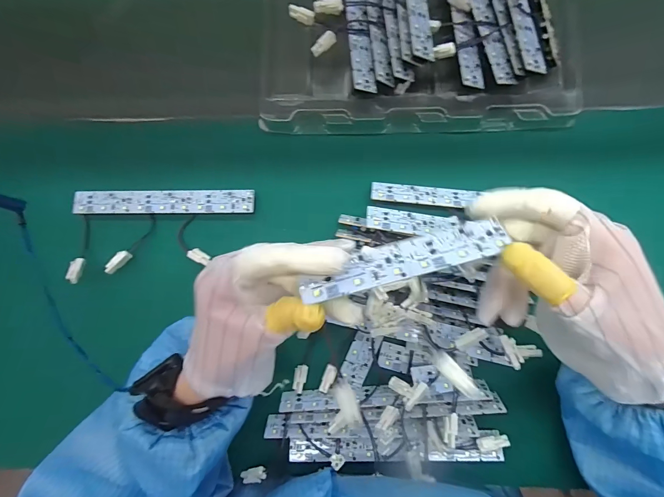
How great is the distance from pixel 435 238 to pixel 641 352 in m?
0.12

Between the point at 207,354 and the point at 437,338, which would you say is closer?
the point at 207,354

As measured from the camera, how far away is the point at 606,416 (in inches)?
8.94

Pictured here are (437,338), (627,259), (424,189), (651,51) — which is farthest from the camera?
(651,51)

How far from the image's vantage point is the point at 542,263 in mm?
187

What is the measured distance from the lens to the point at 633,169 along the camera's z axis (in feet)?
2.38

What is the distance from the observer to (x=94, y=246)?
0.37m

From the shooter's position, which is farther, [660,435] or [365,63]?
[365,63]

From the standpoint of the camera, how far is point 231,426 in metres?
0.25

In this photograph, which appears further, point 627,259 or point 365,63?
point 365,63

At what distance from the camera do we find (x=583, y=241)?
0.625ft

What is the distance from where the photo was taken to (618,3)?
66.9 cm

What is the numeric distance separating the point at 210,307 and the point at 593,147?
92.7 cm

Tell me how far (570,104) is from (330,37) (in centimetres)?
24.3

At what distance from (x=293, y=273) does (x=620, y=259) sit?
0.579 feet

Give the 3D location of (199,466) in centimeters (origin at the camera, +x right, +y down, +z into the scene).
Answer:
(-9.1, 14.9, 23.2)

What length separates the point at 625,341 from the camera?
0.18 metres

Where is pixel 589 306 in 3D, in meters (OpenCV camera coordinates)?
(0.135, 0.030, 0.177)

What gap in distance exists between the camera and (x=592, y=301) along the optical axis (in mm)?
178

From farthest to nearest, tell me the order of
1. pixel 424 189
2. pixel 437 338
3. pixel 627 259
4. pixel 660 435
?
pixel 424 189, pixel 437 338, pixel 660 435, pixel 627 259

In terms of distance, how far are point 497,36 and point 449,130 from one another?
0.10 meters

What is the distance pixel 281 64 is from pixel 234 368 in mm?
313

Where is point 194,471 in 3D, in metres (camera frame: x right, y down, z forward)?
(-0.093, 0.152, 0.230)
